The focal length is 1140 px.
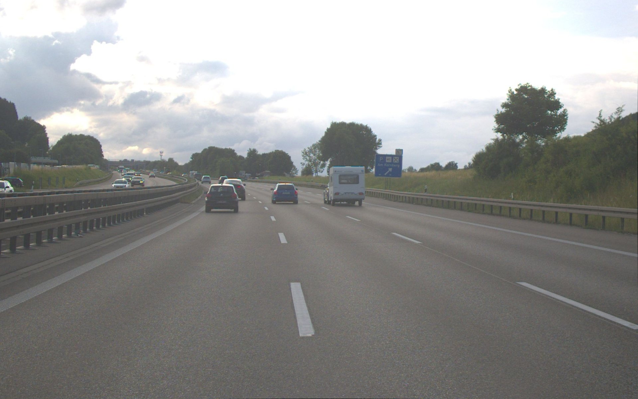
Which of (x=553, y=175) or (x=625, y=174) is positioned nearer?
(x=625, y=174)

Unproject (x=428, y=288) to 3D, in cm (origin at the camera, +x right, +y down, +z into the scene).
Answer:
(160, 132, 1633)

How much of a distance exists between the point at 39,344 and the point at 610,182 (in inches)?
1898

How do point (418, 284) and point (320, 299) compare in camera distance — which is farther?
point (418, 284)

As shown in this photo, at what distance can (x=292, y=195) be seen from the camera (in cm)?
7661

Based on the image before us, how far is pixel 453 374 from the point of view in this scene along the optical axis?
9.00 m

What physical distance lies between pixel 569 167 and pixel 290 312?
55.8m

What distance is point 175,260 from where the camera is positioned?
849 inches

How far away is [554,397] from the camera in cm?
807

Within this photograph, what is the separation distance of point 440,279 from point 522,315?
4.94m

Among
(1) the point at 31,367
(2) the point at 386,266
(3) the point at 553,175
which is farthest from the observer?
(3) the point at 553,175

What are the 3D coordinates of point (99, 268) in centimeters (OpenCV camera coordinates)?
(-367, 122, 1926)

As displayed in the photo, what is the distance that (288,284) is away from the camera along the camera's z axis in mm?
16875

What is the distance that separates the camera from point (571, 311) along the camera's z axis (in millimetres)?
13438

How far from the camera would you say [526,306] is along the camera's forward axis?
45.9 feet

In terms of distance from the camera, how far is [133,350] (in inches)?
402

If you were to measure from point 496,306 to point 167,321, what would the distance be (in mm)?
4183

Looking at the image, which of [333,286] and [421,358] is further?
[333,286]

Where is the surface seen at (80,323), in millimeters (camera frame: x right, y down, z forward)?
(-2502, 1345, 12080)

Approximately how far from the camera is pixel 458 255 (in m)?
23.3

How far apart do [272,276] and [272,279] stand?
2.42ft

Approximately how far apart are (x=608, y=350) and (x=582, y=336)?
0.97 metres

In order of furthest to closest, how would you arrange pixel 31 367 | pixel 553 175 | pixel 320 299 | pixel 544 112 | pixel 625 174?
pixel 544 112 > pixel 553 175 > pixel 625 174 > pixel 320 299 > pixel 31 367
